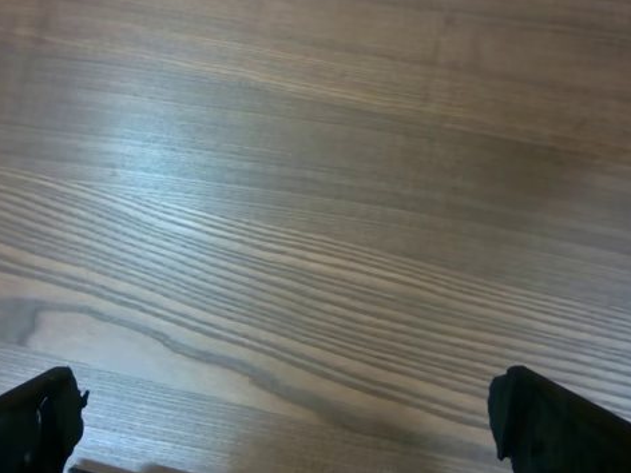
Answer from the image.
### What depth does the camera see point <87, 72> at? (Unit: cm)
39.4

### Along the viewing direction, how far away is point <379, 36>? (Unit: cm)
39.6

### Camera distance of point <203, 390>? (Unit: cm)
36.0

### What's the length of the vector from point <4, 26> to point <203, 390>? (Unit: cm)
39.6

